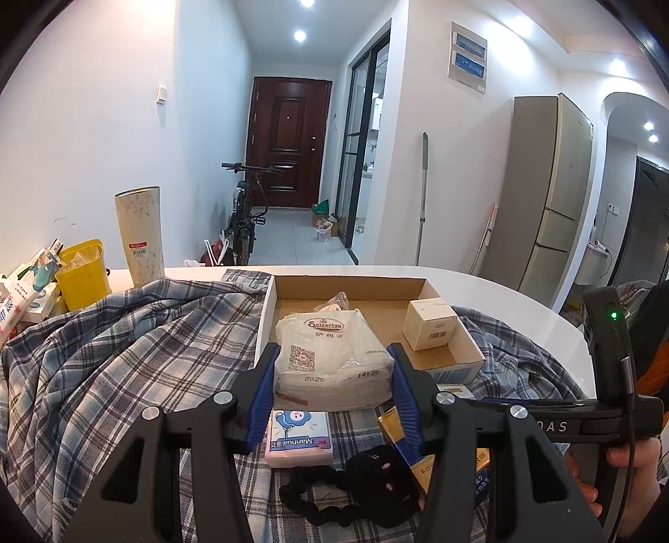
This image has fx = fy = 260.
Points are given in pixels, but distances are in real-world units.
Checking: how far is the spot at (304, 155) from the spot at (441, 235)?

approximately 113.9 inches

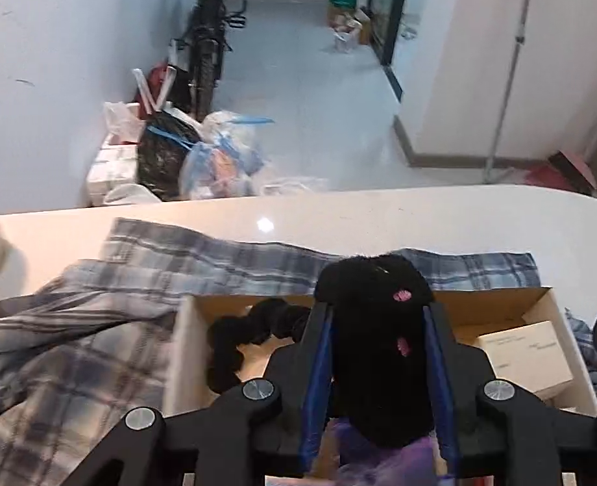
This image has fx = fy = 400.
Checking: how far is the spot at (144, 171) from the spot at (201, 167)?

approximately 7.9 inches

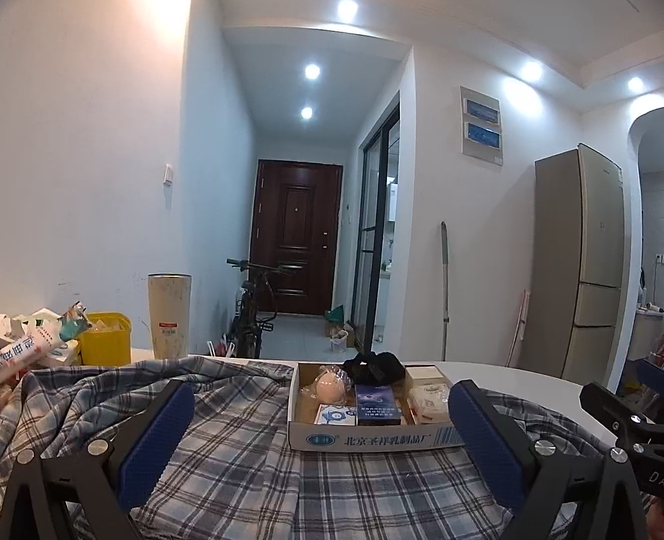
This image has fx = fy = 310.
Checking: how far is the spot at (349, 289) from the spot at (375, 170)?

approximately 54.4 inches

